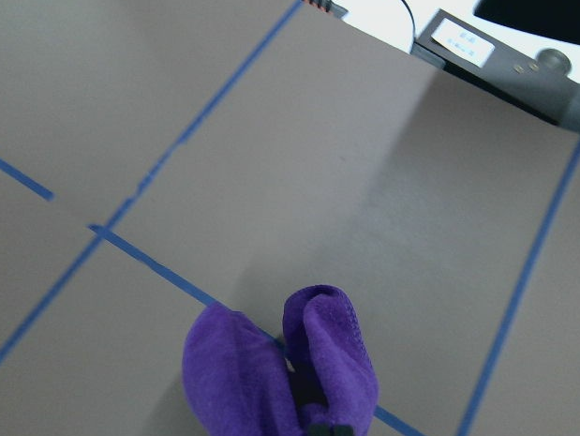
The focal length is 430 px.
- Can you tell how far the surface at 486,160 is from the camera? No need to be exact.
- That's 508 millimeters.
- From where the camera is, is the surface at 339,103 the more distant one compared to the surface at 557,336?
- Yep
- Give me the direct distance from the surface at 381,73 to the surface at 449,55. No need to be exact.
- 102 millimeters or so.
